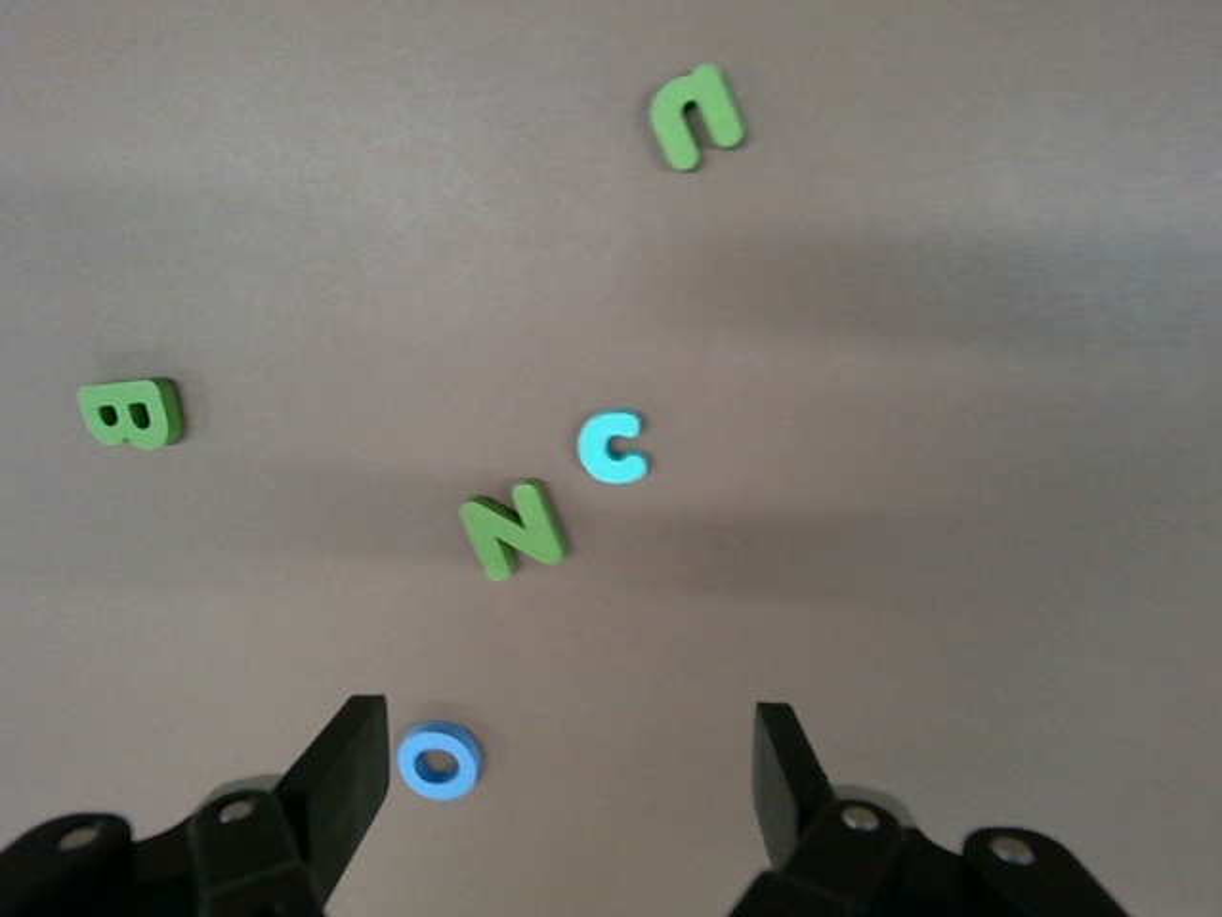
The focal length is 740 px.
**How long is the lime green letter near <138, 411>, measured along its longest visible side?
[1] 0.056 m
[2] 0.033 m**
[2] 0.033 m

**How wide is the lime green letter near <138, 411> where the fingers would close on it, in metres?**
0.022 m

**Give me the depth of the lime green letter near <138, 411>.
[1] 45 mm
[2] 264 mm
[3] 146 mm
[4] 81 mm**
[2] 264 mm

